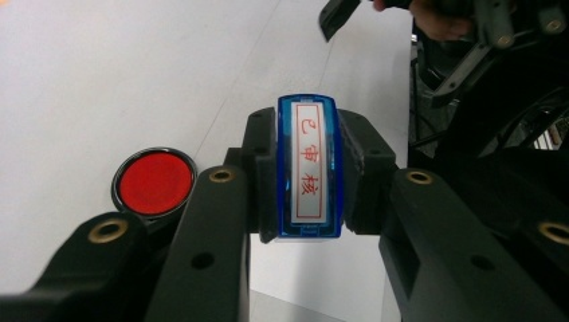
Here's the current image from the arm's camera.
Comparing point (160,146) with point (487,51), the nearer to the camera is point (487,51).
The straight-line distance between point (285,180) and point (160,146) is 21.1 cm.
The camera depth at point (285,180) is 9.5 cm.
The distance from the camera to point (114,227) is 6.3 cm.
The distance from point (142,231) to point (487,51) is 20.0 cm.
